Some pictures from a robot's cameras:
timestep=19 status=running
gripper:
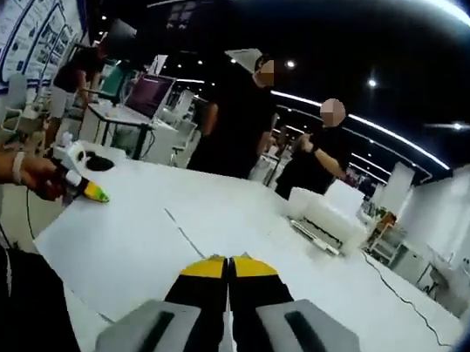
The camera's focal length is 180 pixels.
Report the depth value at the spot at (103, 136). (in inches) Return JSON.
{"result_in": 53.4}

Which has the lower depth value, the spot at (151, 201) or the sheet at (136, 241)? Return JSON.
{"result": "sheet at (136, 241)"}

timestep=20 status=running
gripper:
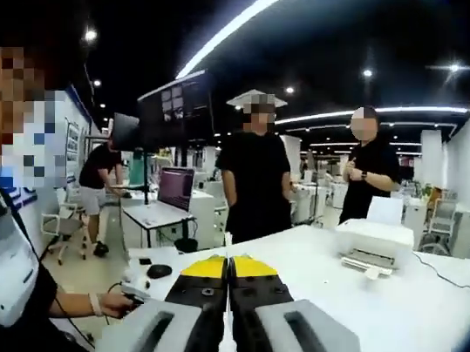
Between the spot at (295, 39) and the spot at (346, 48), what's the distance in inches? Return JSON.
{"result_in": 30.5}

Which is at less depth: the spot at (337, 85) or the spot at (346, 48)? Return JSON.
{"result": "spot at (346, 48)"}

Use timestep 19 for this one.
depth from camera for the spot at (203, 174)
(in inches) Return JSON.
{"result_in": 36.6}

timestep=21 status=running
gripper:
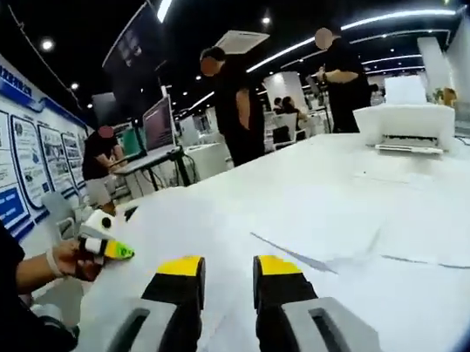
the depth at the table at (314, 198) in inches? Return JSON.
{"result_in": 13.6}

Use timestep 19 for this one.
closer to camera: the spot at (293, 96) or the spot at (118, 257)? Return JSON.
{"result": "spot at (118, 257)"}

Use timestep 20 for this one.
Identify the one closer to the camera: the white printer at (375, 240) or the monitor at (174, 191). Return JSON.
{"result": "white printer"}

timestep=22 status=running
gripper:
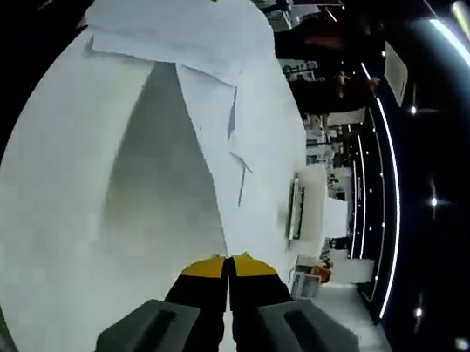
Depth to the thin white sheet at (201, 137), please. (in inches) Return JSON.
{"result_in": 10.4}

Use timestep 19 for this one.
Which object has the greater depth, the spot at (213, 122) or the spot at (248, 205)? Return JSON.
{"result": "spot at (213, 122)"}

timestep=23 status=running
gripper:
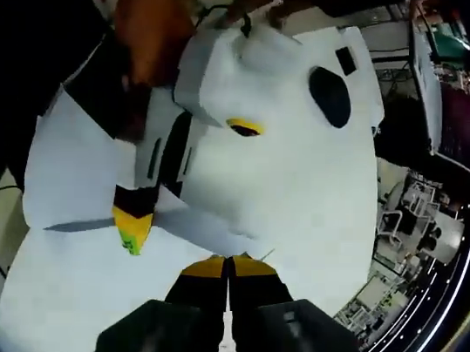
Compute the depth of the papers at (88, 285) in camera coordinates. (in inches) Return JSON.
{"result_in": 7.0}

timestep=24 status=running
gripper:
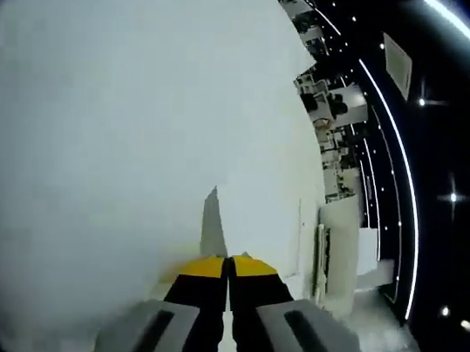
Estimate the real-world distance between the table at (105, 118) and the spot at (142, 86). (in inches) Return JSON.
{"result_in": 1.3}

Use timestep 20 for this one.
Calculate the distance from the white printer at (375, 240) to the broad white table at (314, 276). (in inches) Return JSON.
{"result_in": 13.0}

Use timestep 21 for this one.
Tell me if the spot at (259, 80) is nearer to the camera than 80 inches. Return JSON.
{"result": false}

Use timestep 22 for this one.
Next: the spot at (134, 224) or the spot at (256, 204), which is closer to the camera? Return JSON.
{"result": "spot at (134, 224)"}

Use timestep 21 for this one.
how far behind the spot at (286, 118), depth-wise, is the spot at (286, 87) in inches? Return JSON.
{"result_in": 123.3}

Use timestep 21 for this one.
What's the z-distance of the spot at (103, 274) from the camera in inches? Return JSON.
{"result_in": 9.3}

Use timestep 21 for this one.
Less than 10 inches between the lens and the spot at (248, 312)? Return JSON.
{"result": true}

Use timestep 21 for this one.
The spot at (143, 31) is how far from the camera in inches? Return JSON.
{"result_in": 21.1}

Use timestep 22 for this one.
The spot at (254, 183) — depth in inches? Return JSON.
{"result_in": 16.5}

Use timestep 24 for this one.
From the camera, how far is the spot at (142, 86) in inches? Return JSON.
{"result_in": 3.7}

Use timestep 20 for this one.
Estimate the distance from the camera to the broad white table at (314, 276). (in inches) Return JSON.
{"result_in": 23.1}

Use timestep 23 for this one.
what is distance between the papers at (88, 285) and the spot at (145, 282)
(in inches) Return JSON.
{"result_in": 4.2}

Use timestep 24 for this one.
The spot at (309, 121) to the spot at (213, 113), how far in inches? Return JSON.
{"result_in": 29.2}

